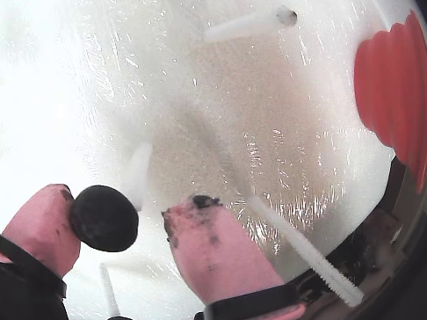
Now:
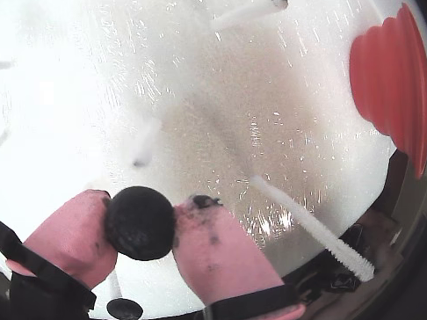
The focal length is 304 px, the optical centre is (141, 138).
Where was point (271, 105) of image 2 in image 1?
[272, 118]
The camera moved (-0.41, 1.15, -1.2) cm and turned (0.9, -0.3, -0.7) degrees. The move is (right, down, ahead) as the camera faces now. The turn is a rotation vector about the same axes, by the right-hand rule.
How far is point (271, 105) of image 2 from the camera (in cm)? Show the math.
Match in image 1: (272, 118)
Lens distortion: small
Without the rotation = (272, 118) rotated by (-0.9, 0.3, 0.7) degrees = (274, 124)
Shift in y = 124 - 105 = 19 px
Pixels from centre = 124 - 138 = -14 px
Depth = (focal length · move down - pixels from centre · move ahead) / shift = (304 · 1.15 - (-14) · (-1.2)) / 19 = (349.6 - 16.8) / 19 = 332.8 / 19 = 17.5 cm
